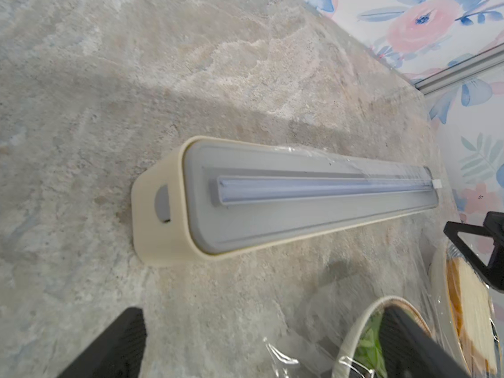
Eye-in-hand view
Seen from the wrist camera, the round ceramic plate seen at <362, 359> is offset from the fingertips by 3 inches to the right.
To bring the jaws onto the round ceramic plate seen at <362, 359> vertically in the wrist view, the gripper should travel 5 inches down.
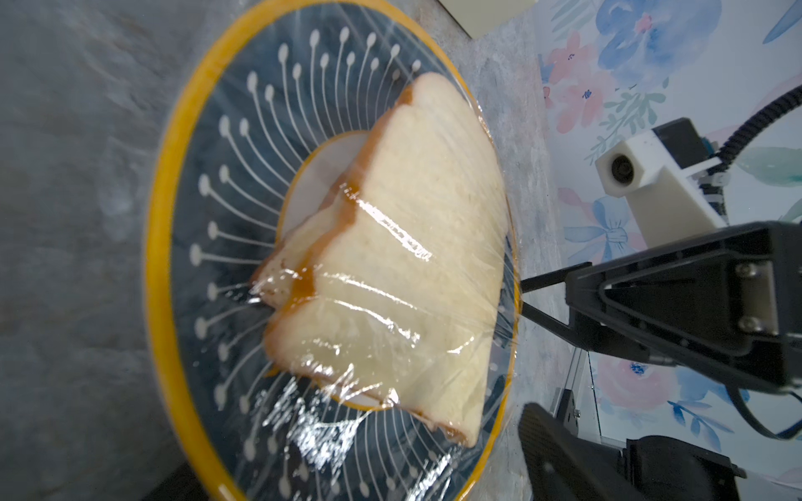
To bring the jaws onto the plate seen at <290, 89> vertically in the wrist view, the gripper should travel 4 inches up.
